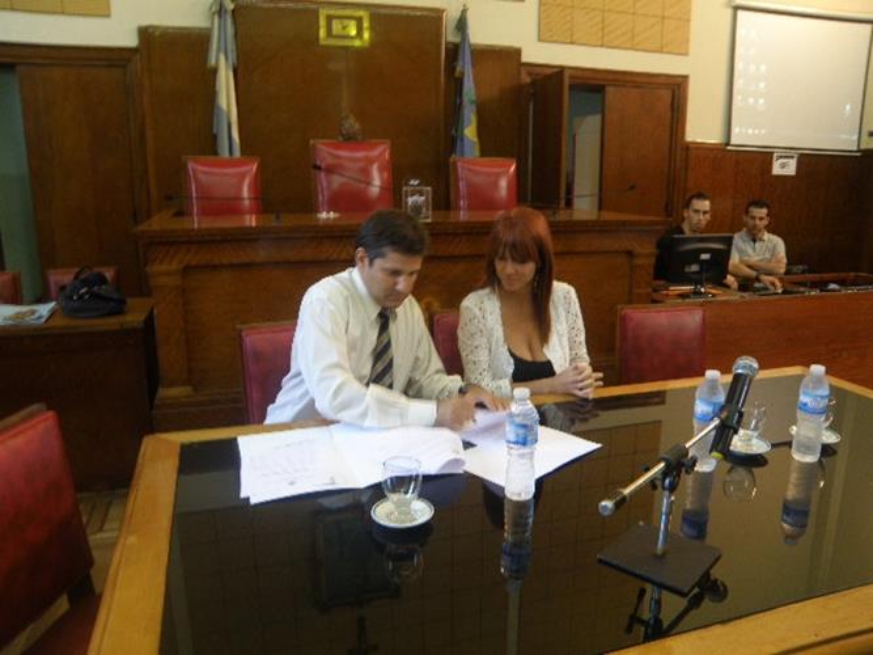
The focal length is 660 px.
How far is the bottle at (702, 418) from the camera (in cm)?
141.0
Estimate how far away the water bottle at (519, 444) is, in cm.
125.0
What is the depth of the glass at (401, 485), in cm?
120.9
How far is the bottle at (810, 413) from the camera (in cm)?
146.6
